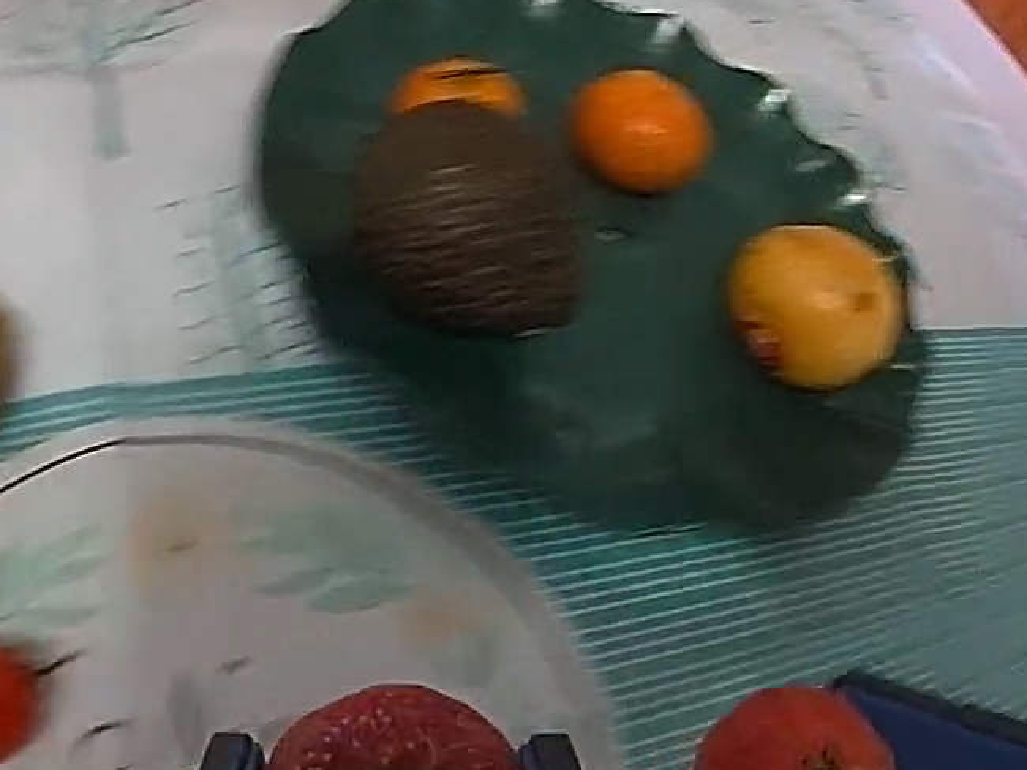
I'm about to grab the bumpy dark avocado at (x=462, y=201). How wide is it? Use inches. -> 2.3 in
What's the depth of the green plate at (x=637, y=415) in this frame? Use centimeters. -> 28.0 cm
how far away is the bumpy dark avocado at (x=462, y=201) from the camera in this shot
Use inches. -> 9.4 in
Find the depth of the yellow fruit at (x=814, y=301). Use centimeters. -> 26.7 cm
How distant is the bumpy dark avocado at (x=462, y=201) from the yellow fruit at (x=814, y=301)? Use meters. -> 0.115 m
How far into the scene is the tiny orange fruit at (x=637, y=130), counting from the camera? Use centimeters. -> 29.8 cm
